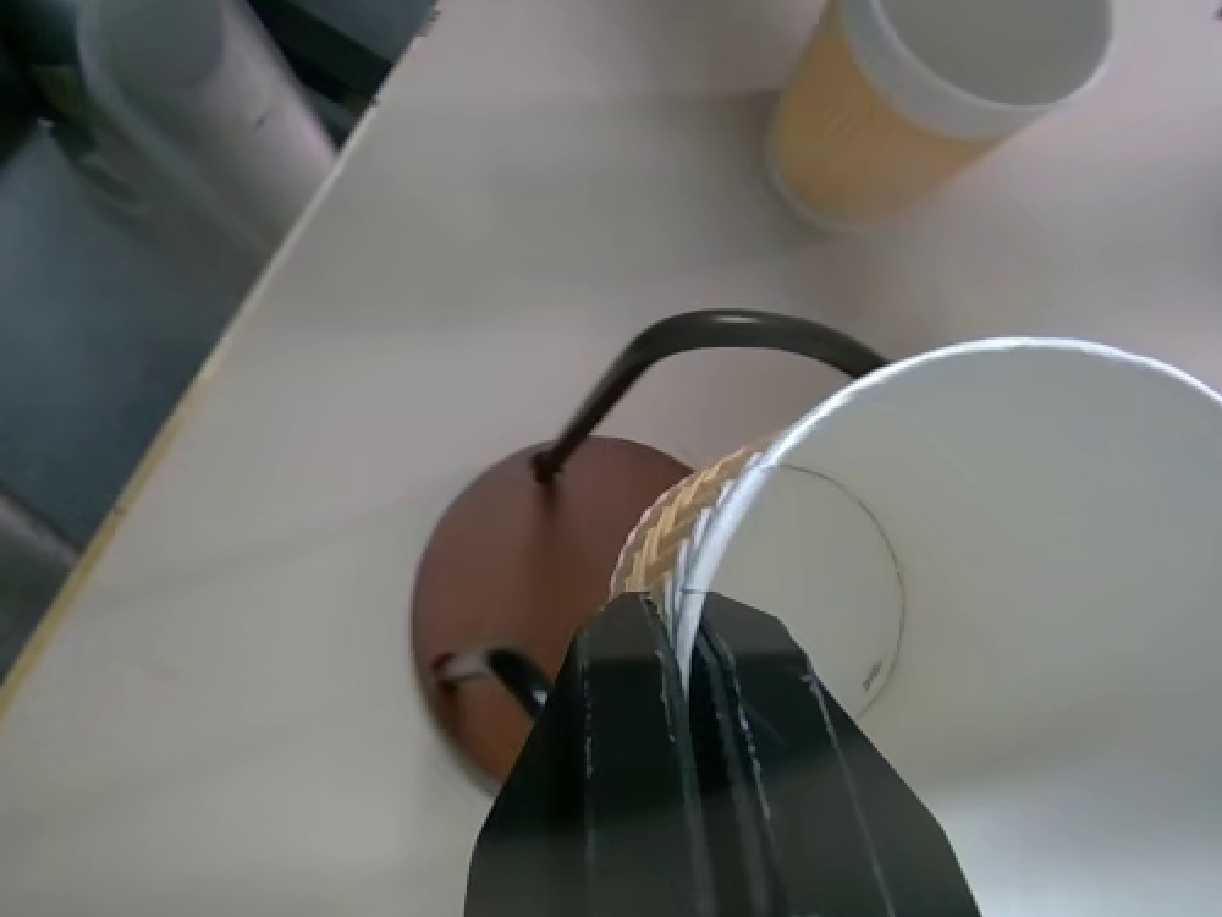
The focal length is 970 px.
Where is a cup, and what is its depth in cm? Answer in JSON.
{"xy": [863, 111], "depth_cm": 25.9}
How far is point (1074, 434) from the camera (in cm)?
9.2
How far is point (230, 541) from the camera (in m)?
0.260
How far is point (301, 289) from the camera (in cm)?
27.6
